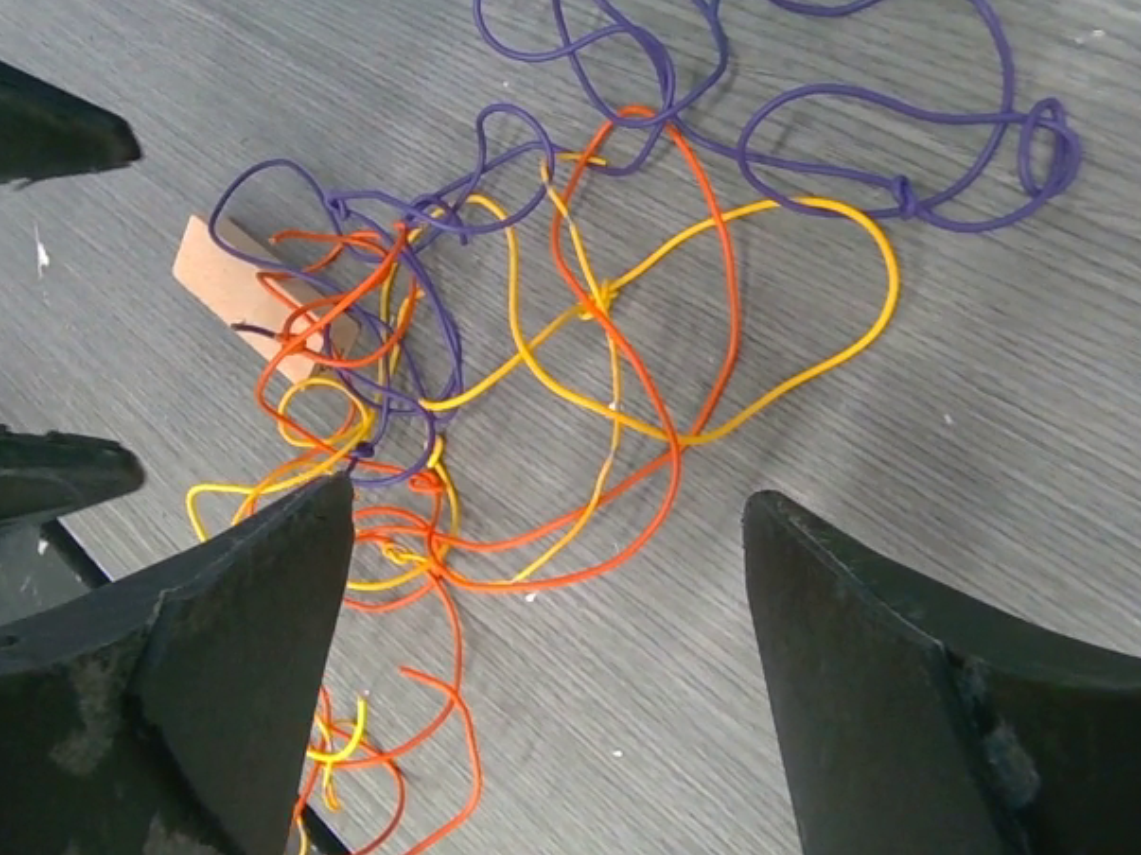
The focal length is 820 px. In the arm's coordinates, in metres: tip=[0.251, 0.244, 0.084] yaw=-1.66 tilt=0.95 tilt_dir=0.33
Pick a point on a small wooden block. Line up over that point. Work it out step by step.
Small wooden block: pixel (212, 273)
Where the gripper would land: (686, 463)
Offset right in the image ≈ -0.164 m
Offset up in the image ≈ 0.056 m
Image right, in the arm's axes = (cos(yaw), sin(yaw)) = (cos(-1.66), sin(-1.66)) = (-0.089, -0.996)
Image up, in the arm's axes = (-sin(yaw), cos(yaw)) = (0.996, -0.089)
Move = offset right · image right + offset up · image up = -0.164 · (-0.089, -0.996) + 0.056 · (0.996, -0.089) = (0.070, 0.158) m
Target = tip + move = (0.251, 0.244) + (0.070, 0.158) = (0.321, 0.402) m
Distance to move = √(0.070² + 0.158²) = 0.173 m
Lined up before the move (within 0.02 m)? 0.173 ≥ 0.02, so no
